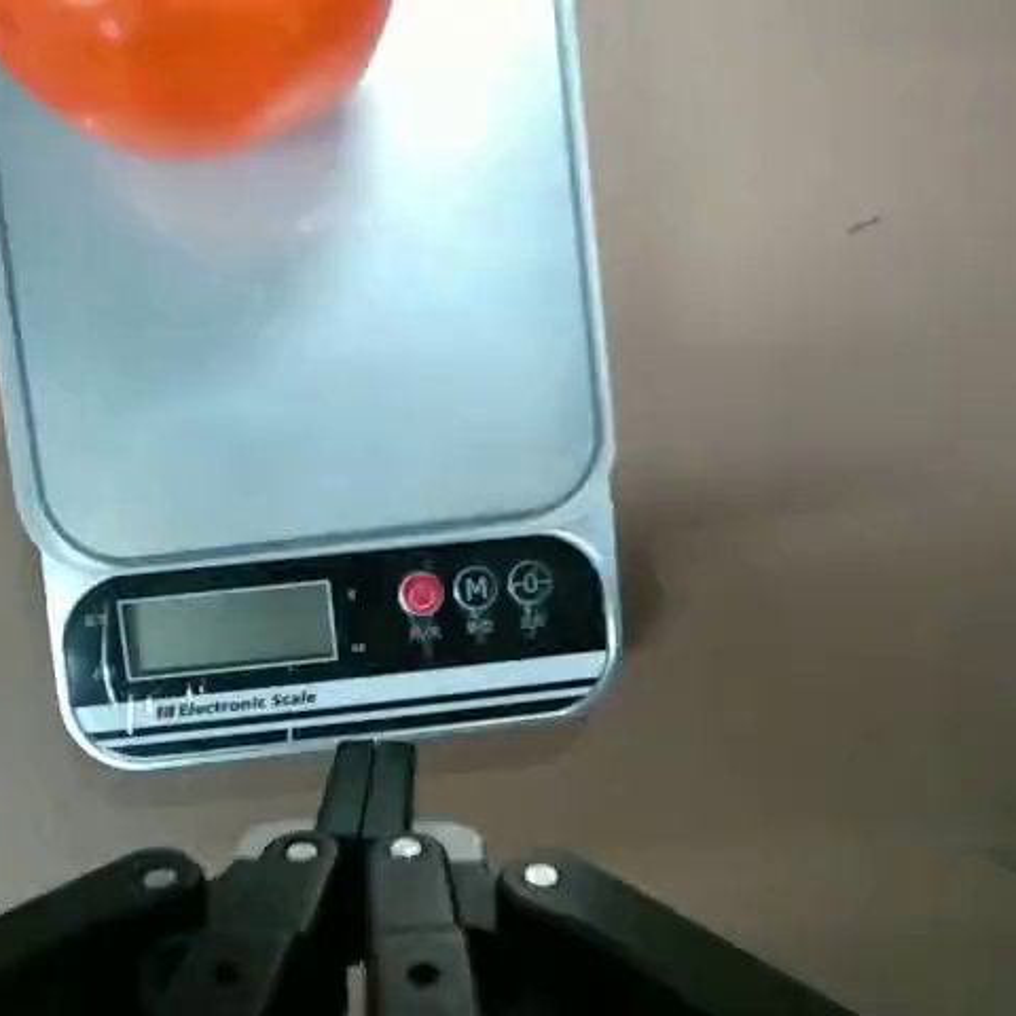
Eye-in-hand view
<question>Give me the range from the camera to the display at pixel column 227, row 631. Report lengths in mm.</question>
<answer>About 213 millimetres.</answer>
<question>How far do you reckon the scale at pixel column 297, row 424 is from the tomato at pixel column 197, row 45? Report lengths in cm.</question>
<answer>About 8.3 centimetres.</answer>
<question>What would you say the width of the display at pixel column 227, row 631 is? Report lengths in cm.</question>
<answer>About 2.1 centimetres.</answer>
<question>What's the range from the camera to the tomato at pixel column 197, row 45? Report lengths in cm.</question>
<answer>About 13.5 centimetres.</answer>
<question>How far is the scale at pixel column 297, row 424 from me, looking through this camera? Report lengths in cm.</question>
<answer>About 19.7 centimetres.</answer>
